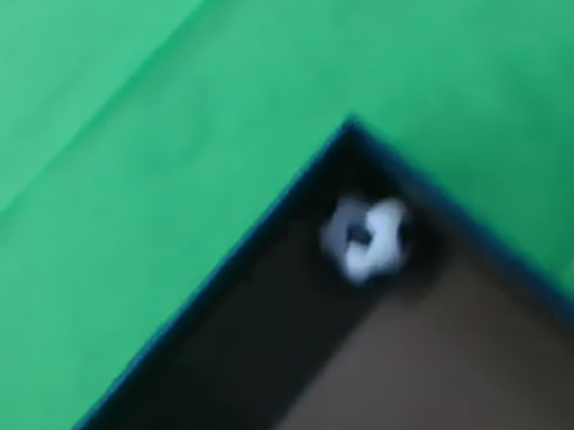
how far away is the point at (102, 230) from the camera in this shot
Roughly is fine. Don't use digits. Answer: forty centimetres
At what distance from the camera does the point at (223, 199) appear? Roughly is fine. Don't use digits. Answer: forty centimetres
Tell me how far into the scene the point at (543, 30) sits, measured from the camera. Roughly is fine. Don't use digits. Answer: forty centimetres
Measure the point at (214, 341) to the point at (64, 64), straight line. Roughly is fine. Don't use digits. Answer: thirteen centimetres
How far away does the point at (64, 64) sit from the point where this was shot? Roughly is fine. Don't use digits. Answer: forty-one centimetres
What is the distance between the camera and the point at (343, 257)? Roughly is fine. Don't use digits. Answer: thirty-six centimetres
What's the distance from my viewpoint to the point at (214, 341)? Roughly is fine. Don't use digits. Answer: thirty-nine centimetres
